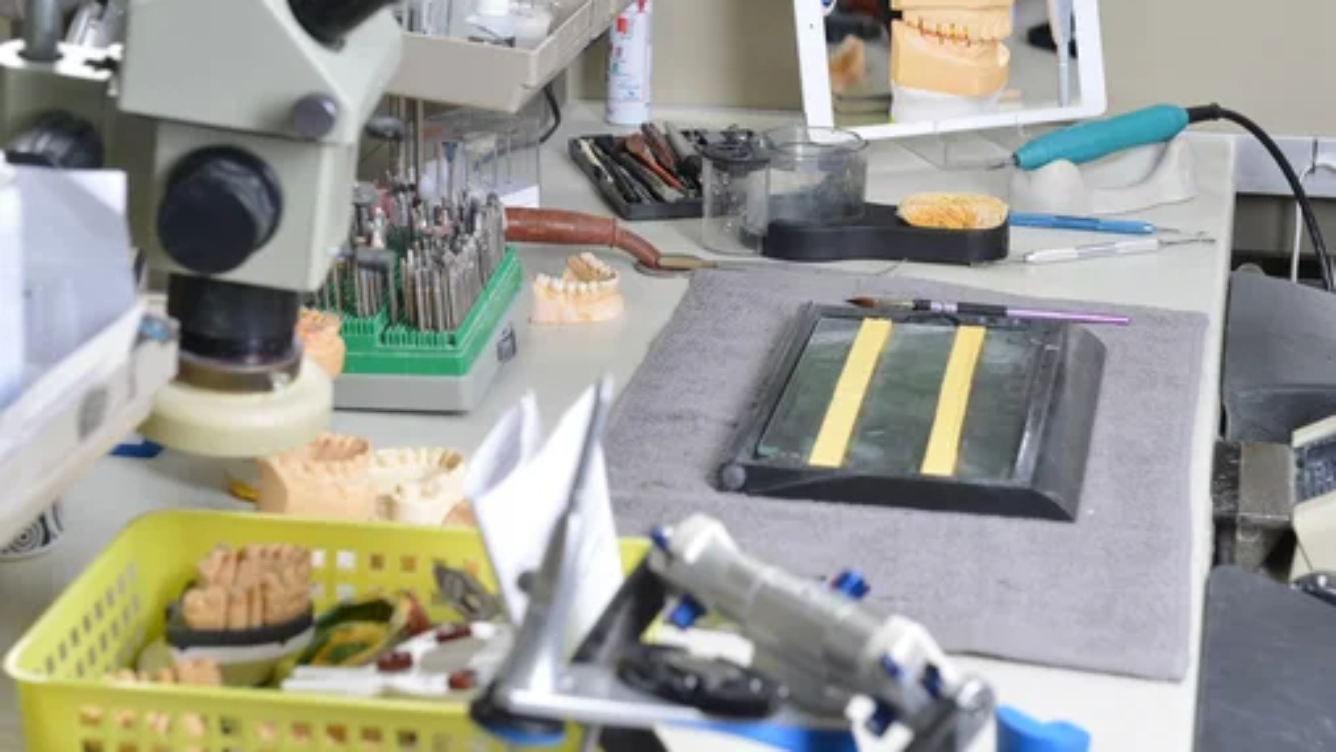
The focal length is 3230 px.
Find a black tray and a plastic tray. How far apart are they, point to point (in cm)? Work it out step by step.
Black tray: at (1013, 448), depth ~ 196.4 cm
Plastic tray: at (522, 64), depth ~ 211.7 cm
Offset across the image ~ 39.4 cm
Depth offset = 211.7 - 196.4 = 15.3 cm
Distance = sqrt(offset across the image**2 + depth offset**2) = sqrt(39.4**2 + 15.3**2) = 42.3 cm
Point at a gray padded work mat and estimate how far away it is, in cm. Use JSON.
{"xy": [937, 553], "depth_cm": 186.7}
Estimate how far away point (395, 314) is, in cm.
205.4
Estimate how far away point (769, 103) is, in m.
2.725
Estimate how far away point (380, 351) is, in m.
2.036
